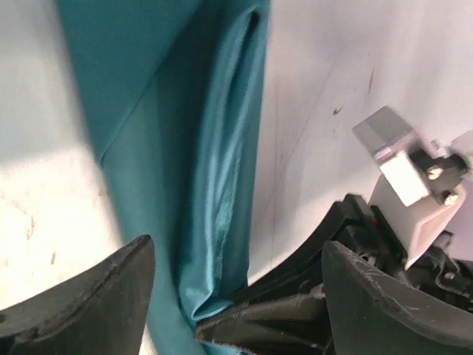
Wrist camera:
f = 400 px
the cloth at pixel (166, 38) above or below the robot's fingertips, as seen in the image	above
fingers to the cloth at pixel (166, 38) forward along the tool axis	8.1 cm
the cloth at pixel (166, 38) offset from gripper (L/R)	3.1 cm left
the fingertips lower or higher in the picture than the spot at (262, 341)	higher
